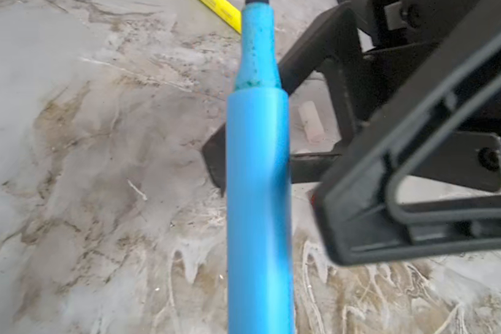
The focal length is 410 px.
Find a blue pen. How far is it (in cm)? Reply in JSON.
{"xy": [259, 104], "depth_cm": 9.1}
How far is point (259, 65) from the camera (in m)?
0.096
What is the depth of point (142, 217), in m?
0.262
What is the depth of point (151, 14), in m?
0.377
